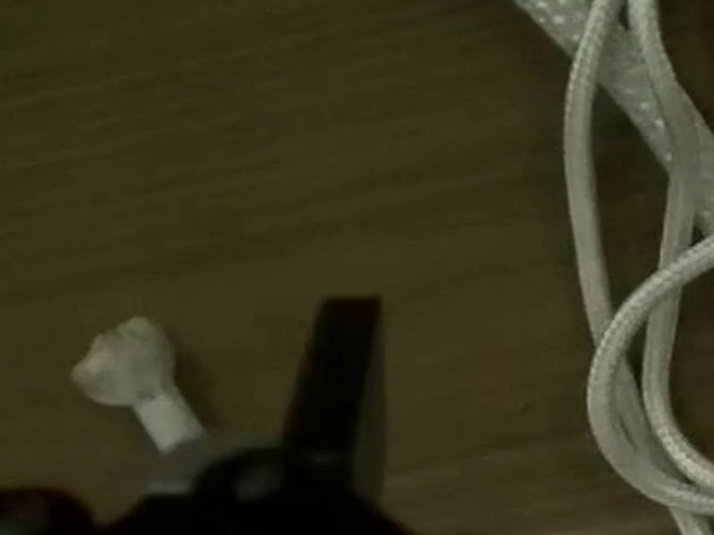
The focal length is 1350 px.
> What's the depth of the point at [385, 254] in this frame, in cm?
31.2cm
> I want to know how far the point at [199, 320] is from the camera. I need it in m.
0.323m
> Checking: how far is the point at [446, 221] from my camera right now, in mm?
307mm
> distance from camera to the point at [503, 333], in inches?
12.4in
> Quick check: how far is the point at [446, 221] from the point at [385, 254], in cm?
1.6cm
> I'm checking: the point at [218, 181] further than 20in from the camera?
No
